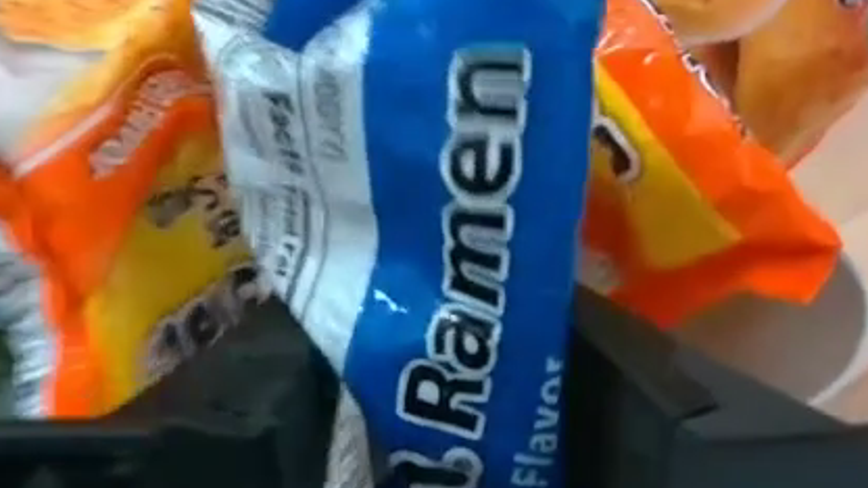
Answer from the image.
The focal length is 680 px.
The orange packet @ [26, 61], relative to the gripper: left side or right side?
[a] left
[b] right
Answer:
[a] left
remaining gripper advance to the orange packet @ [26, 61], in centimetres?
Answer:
1.1 centimetres
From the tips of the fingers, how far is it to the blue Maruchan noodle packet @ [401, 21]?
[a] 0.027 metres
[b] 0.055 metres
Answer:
[b] 0.055 metres
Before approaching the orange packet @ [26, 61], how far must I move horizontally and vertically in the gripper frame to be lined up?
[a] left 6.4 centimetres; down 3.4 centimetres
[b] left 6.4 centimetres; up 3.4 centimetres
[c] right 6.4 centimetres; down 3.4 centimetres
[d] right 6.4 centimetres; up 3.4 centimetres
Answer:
[b] left 6.4 centimetres; up 3.4 centimetres
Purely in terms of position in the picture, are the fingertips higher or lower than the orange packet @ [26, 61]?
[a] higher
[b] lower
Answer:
[b] lower
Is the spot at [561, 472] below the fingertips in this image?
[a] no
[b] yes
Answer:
[b] yes
